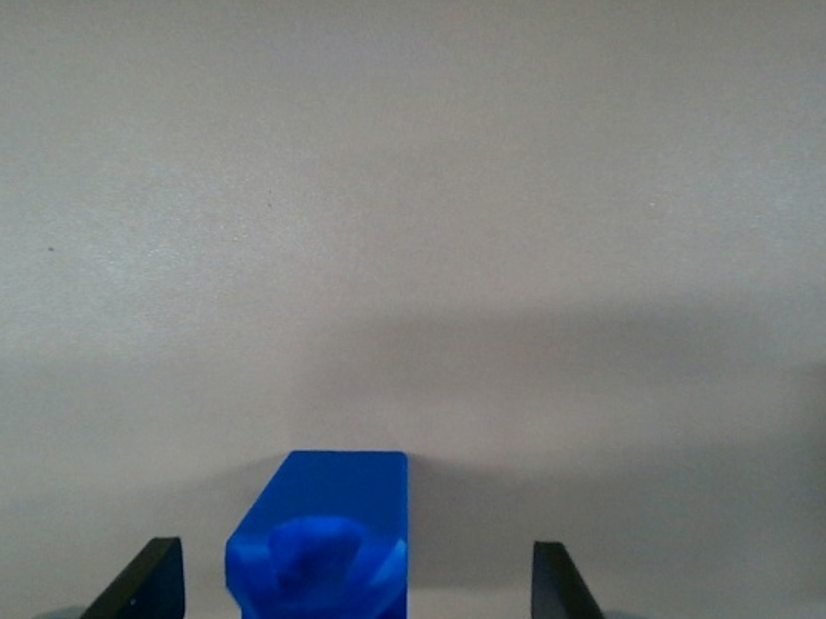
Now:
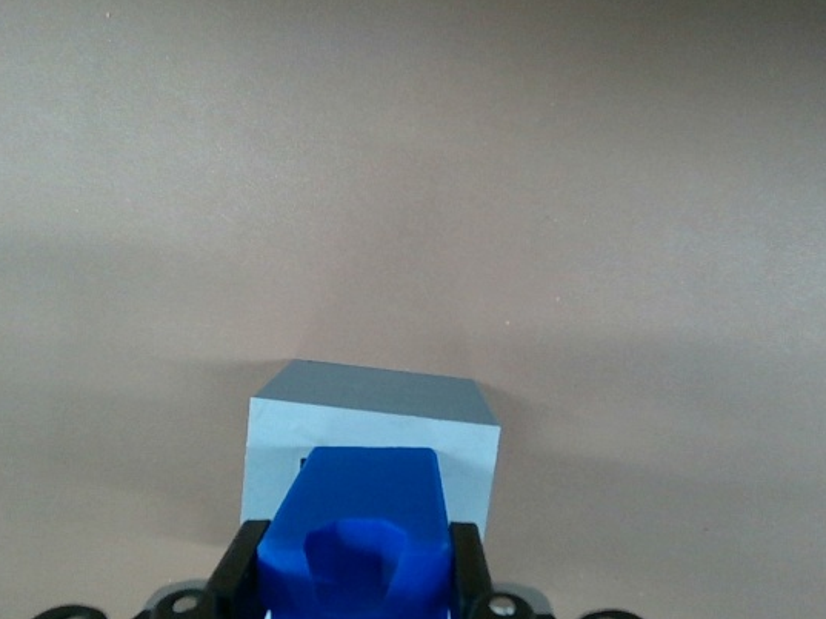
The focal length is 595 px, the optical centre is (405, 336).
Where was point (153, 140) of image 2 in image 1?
[746, 88]
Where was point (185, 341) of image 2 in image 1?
[824, 330]
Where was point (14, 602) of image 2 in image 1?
out of view
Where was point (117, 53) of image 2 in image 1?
out of view
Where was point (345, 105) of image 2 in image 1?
out of view
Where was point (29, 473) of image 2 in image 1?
[651, 551]
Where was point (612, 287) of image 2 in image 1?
out of view
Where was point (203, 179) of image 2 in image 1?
[817, 120]
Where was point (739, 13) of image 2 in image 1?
out of view
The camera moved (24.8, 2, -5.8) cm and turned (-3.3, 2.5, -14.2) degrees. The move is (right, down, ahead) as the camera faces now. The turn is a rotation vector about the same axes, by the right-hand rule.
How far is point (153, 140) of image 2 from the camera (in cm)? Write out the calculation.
In image 1: (746, 88)
Lens distortion: small
Without the rotation = (746, 88) rotated by (3.3, -2.5, 14.2) degrees = (773, 143)
Parallax in x = 773 - 153 = 620 px
Pixels from centre = 773 - 405 = 368 px
Depth = (focal length * move right - pixels from centre * move ahead) / parallax = (595 * 24.8 - 368 * (-5.8)) / 620 = (14756 - (-2134.4)) / 620 = 16890.4 / 620 = 27.2 cm
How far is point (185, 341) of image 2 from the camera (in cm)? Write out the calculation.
In image 1: (824, 330)
Lens distortion: small
Without the rotation = (824, 330) rotated by (3.3, -2.5, 14.2) degrees = (779, 393)
Parallax in x = 779 - 185 = 594 px
Pixels from centre = 779 - 405 = 374 px
Depth = (focal length * move right - pixels from centre * move ahead) / parallax = (595 * 24.8 - 374 * (-5.8)) / 594 = (14756 - (-2169.2)) / 594 = 16925.2 / 594 = 28.5 cm
